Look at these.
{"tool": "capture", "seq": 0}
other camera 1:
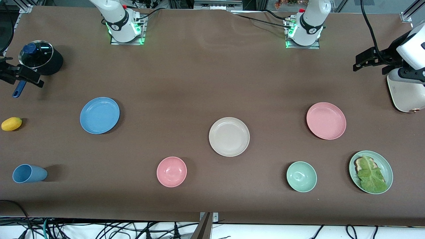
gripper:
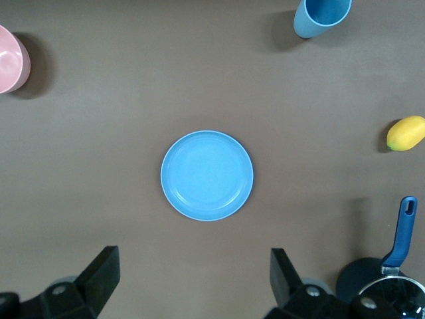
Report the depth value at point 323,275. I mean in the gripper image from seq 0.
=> 0.606 m.
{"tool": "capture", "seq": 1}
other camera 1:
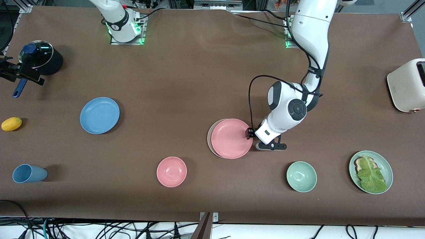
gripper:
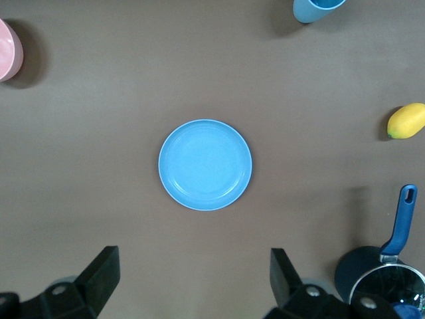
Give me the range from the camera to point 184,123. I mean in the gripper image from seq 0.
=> 0.555 m.
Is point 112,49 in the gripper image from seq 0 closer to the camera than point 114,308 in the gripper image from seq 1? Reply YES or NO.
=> YES.
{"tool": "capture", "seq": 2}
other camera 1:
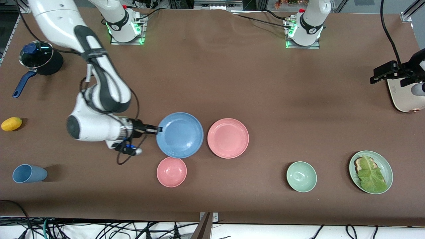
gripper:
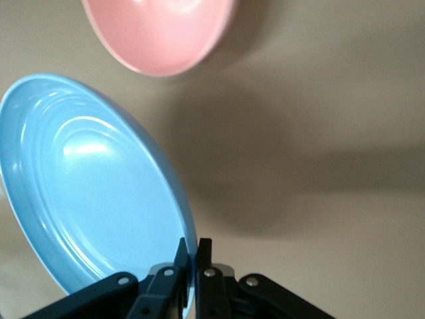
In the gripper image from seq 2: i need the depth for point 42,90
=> 0.164 m.
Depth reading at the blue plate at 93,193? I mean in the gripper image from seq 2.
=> 0.189 m.
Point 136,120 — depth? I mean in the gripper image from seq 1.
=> 0.549 m.
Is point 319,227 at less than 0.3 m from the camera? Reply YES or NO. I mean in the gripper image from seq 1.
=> NO.
